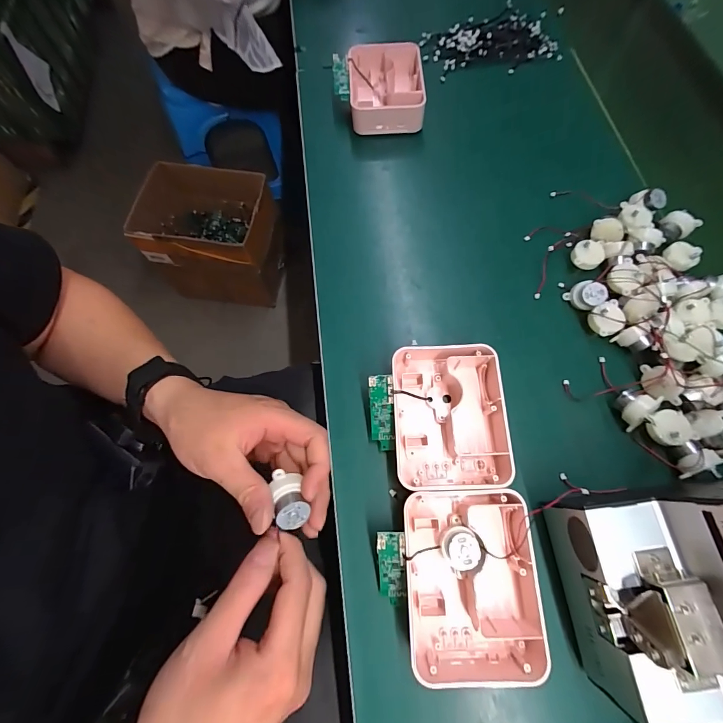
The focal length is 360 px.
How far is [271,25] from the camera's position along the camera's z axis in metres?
0.89

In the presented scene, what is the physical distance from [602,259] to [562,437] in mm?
203

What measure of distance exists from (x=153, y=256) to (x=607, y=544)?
112.6 centimetres

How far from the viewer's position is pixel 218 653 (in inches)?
8.39

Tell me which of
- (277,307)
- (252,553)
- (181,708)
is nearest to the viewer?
(181,708)

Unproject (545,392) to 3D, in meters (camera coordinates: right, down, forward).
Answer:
(0.191, 0.030, 0.364)

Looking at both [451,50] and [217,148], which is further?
[217,148]

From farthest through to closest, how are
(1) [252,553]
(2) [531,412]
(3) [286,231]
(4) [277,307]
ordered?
(4) [277,307], (3) [286,231], (2) [531,412], (1) [252,553]

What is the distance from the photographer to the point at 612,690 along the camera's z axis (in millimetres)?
256

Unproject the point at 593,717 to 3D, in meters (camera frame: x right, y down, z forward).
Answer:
(0.176, 0.267, 0.280)

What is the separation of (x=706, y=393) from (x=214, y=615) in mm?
440

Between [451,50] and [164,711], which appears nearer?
[164,711]

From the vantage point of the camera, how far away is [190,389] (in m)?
0.30

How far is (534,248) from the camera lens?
1.339 ft

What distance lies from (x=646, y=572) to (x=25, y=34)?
1836 millimetres

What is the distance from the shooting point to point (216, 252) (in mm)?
929

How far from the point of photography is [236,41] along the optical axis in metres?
0.75

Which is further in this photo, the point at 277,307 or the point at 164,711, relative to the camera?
the point at 277,307

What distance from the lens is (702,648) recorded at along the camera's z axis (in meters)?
0.21

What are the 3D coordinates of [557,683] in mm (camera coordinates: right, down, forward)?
(153, 248, 287)

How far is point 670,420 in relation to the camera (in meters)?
0.32

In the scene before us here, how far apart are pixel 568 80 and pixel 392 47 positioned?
0.852 ft

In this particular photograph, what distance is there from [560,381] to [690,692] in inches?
9.04
